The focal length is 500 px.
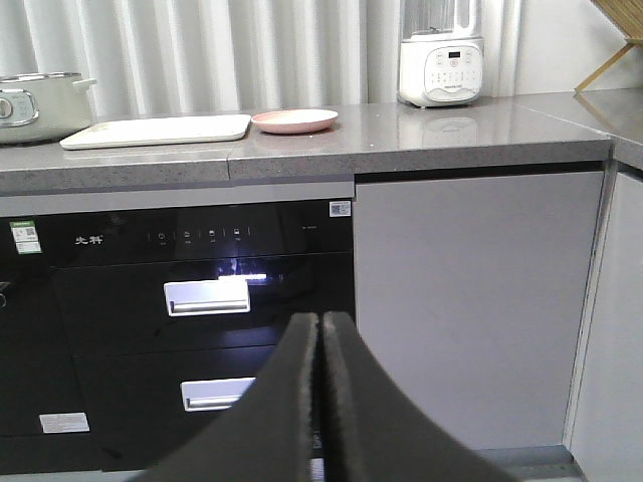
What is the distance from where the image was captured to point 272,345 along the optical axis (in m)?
1.043

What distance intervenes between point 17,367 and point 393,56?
122.3cm

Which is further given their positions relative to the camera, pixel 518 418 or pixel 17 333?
pixel 518 418

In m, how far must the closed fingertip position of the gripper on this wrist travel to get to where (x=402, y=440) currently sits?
0.053

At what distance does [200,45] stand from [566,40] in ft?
3.400

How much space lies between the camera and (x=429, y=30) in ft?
4.407

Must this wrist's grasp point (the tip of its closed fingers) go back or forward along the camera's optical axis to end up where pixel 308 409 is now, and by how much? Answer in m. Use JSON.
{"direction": "back", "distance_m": 0.042}

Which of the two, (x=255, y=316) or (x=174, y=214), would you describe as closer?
(x=174, y=214)

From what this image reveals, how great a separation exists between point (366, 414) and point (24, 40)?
171.8 centimetres

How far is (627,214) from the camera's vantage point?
0.867 meters

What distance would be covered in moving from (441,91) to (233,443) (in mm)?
1289

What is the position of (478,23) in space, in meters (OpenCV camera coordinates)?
(0.389, -0.503, 1.253)

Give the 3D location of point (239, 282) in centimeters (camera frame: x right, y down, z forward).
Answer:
(-16.3, 11.3, 98.6)

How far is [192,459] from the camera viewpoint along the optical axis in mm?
63

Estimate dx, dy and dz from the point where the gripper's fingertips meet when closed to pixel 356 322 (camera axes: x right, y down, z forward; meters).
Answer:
(0.069, 0.169, 0.903)

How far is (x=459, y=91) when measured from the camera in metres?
1.265

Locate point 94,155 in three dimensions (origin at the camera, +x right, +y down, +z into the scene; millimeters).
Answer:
(-434, -135, 961)

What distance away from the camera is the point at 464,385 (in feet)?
3.573

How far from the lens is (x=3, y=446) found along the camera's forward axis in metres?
1.117

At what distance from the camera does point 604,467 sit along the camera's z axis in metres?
0.988

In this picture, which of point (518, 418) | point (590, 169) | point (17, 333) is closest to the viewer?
point (590, 169)

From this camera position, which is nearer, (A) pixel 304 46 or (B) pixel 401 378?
(B) pixel 401 378

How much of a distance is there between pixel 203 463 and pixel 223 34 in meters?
1.474

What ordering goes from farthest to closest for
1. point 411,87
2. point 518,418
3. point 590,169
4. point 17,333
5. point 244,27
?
point 244,27, point 411,87, point 518,418, point 17,333, point 590,169

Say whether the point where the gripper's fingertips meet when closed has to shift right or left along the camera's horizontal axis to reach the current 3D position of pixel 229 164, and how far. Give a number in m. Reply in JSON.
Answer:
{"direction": "left", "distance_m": 0.163}

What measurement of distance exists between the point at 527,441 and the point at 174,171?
0.979 metres

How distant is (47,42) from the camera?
141.9 cm
